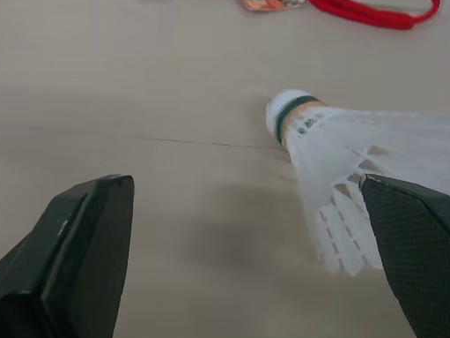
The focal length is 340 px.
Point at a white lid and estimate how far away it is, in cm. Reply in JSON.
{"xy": [279, 101], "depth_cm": 16.1}
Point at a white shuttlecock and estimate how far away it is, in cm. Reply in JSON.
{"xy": [334, 146], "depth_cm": 13.2}
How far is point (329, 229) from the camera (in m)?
0.117
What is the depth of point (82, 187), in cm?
7.8
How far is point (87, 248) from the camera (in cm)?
6.4
